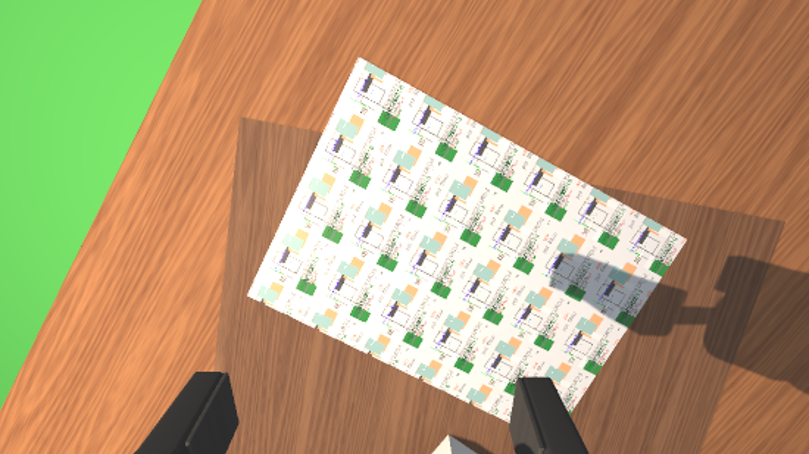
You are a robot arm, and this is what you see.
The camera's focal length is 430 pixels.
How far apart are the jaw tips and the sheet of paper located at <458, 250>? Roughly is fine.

Around 23 cm

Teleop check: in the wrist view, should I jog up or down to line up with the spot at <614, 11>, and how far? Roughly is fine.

Up 12 cm

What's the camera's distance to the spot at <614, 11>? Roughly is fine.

Around 32 cm

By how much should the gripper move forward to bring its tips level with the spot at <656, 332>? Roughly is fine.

Around 20 cm

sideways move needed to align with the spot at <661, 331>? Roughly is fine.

Right 22 cm

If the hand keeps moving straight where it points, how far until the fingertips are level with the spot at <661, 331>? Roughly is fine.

Around 20 cm

